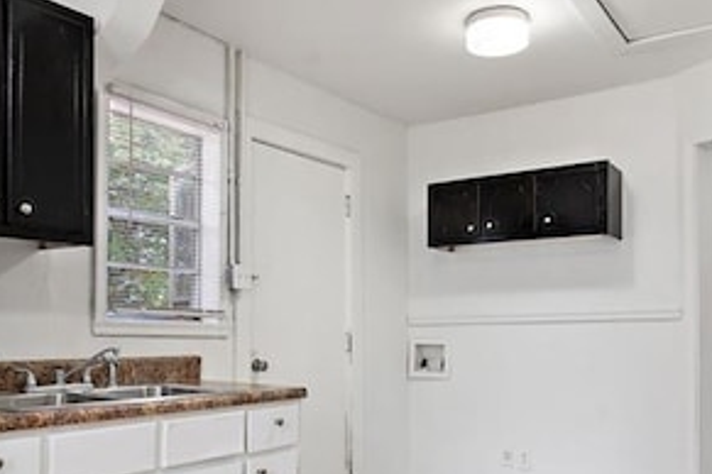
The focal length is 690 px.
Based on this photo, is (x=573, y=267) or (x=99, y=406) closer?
(x=99, y=406)

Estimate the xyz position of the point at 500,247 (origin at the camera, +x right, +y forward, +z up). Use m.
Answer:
(0.96, 4.57, -0.09)

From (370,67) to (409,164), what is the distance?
1188 millimetres

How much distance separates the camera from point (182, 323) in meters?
3.23

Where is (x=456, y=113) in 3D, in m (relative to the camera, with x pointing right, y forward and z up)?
(0.68, 4.78, 0.79)

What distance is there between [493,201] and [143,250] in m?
2.20

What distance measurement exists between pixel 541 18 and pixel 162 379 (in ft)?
7.84

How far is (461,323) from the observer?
4.63 meters

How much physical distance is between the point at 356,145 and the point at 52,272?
89.2 inches

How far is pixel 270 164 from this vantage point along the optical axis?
12.8ft

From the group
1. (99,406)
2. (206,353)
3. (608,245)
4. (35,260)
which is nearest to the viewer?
(99,406)

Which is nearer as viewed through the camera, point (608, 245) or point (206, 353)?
point (206, 353)

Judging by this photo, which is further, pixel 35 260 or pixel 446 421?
pixel 446 421

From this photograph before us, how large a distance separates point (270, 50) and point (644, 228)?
233 cm

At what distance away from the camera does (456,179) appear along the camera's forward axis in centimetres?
477

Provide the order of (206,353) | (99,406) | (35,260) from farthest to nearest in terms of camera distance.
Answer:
(206,353) → (35,260) → (99,406)

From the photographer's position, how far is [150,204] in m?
3.20

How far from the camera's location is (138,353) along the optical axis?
3.03 metres

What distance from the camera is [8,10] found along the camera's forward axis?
2.36 m

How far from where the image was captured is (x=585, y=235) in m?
3.98

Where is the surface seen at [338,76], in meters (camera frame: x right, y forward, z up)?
(-0.09, 4.12, 0.88)

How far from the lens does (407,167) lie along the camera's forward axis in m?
5.03

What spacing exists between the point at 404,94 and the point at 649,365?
2.18 meters
